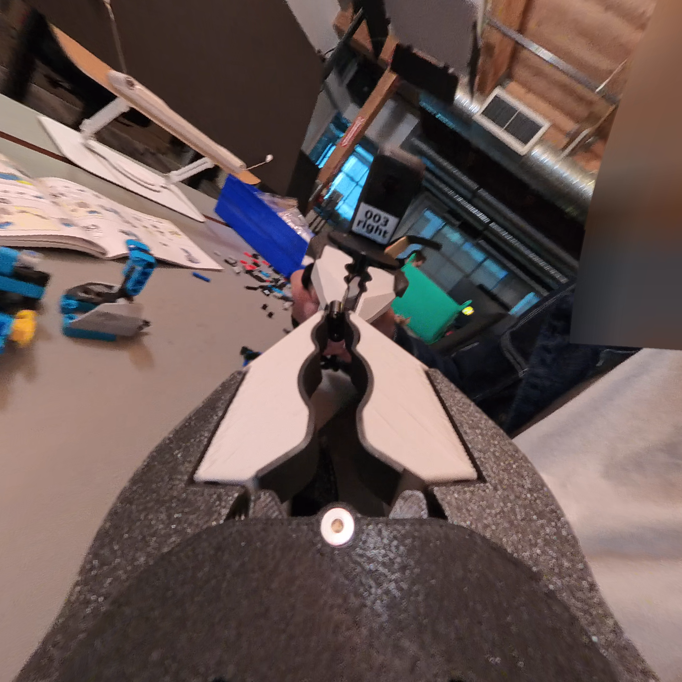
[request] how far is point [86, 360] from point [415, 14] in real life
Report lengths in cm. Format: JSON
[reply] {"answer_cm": 101}
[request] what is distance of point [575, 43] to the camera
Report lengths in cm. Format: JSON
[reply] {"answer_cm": 268}
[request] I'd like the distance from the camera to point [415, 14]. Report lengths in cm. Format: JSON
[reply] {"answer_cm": 69}
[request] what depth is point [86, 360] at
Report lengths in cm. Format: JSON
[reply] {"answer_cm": 19}
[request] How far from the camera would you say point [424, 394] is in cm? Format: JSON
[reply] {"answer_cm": 8}
